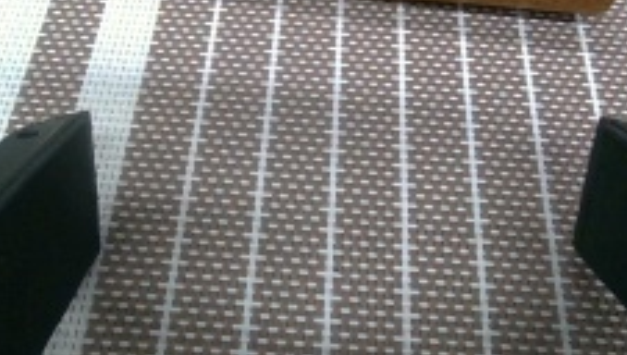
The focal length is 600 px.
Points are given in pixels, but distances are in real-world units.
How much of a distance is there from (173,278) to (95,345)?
0.015 metres

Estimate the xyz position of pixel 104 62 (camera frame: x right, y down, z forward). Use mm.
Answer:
(-41, -23, 114)

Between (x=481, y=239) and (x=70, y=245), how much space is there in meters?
0.067

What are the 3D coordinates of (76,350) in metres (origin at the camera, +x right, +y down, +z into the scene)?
(-0.037, 0.027, 0.093)

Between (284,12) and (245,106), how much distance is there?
2.4cm

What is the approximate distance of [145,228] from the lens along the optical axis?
0.102m

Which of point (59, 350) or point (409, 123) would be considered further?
point (409, 123)

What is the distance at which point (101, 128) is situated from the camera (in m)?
0.109

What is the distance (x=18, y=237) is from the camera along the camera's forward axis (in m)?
0.067

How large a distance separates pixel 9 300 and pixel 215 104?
0.185 ft

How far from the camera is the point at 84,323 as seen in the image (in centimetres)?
9.5

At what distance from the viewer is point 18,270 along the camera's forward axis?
0.067m

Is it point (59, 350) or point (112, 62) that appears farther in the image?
point (112, 62)

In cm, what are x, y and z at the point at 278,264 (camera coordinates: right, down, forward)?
(-0.6, 1.4, 10.2)

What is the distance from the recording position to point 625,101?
0.122 metres

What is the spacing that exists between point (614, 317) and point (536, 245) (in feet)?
0.052

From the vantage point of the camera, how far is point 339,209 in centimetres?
10.7

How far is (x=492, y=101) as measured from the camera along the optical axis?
4.67 inches

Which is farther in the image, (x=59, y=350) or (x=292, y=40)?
(x=292, y=40)

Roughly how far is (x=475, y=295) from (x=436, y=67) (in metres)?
0.045

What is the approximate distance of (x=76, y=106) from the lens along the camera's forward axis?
0.110 meters
